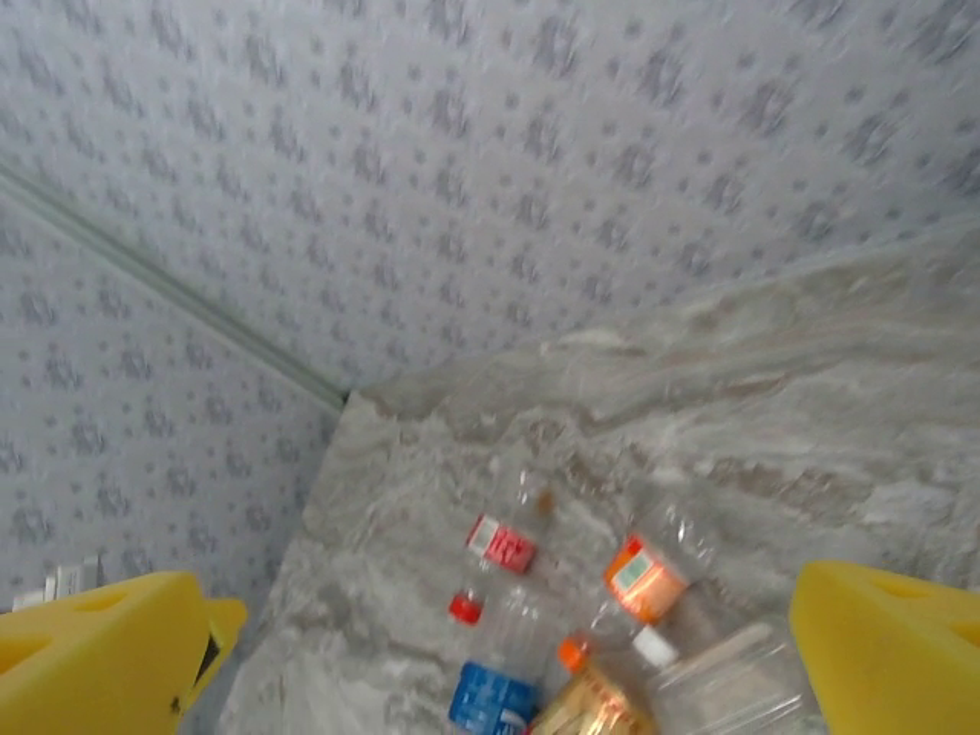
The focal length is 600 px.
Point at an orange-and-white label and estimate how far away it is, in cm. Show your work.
Position in the image: (645, 582)
Opposite edges: (616, 557), (671, 605)
Apparent size = √((671 - 616)² + (605 - 557)²) = 73 px
Real size ≈ 5.1 cm
Depth = focal length · real size / apparent size = 600 · 5.1 / 73 = 41.9 cm
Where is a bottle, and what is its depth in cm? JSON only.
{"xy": [498, 689], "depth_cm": 46.3}
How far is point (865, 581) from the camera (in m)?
0.081
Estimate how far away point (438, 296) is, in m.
0.765
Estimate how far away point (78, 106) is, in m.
0.633
